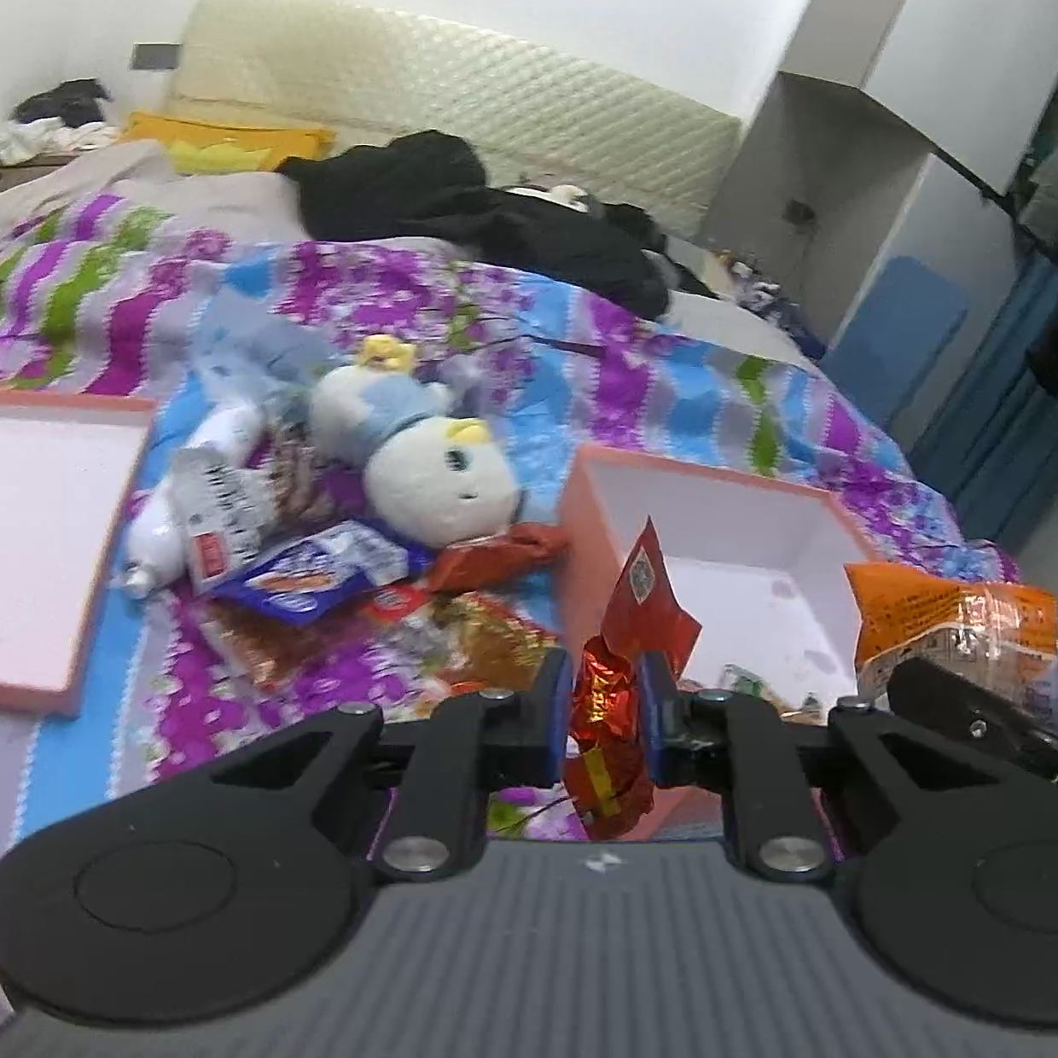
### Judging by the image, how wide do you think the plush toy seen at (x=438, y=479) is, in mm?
Approx. 98 mm

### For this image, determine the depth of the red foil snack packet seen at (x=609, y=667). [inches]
Approx. 6 in

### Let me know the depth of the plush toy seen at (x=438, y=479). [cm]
Approx. 51 cm

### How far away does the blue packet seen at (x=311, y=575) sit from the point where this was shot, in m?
Approx. 0.45 m

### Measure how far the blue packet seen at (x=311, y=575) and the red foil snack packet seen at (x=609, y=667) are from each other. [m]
Approx. 0.38 m

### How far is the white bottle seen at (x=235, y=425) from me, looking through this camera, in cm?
Approx. 52 cm

